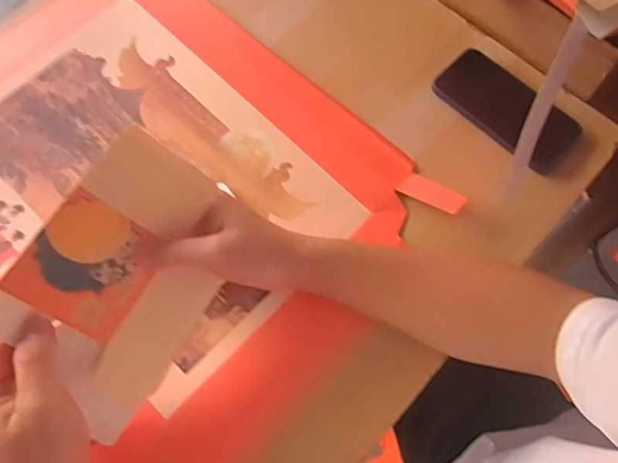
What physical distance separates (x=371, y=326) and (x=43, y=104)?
1.303 ft

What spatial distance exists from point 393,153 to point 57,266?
1.048 ft

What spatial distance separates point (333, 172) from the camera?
52.9cm

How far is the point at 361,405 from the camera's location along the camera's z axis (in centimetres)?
46.0

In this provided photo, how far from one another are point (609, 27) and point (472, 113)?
155 mm

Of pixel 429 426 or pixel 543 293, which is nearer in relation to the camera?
pixel 543 293

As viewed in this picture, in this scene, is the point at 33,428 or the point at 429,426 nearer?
the point at 33,428

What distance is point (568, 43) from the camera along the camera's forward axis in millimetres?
400

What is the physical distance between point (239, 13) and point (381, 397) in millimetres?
455

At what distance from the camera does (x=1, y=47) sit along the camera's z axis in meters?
0.607

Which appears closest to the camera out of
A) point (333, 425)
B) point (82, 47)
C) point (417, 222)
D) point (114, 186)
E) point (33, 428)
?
point (33, 428)

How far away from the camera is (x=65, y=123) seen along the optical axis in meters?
0.558

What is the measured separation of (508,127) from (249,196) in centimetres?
27.9

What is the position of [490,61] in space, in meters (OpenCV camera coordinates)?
(0.203, -0.189, 0.564)

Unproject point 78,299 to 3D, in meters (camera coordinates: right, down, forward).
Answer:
(-0.162, 0.047, 0.403)

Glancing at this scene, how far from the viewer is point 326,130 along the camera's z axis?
0.537m

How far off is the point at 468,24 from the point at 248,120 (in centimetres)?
28.8

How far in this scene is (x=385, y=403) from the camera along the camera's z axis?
462 millimetres

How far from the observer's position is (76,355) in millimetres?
416

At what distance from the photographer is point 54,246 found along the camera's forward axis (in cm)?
39.3

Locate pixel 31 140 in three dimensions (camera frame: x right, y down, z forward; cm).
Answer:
(-27.2, -9.1, 55.4)

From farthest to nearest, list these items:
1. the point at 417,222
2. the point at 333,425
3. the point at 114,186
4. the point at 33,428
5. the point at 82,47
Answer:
the point at 82,47
the point at 417,222
the point at 333,425
the point at 114,186
the point at 33,428

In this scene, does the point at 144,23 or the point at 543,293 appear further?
the point at 144,23
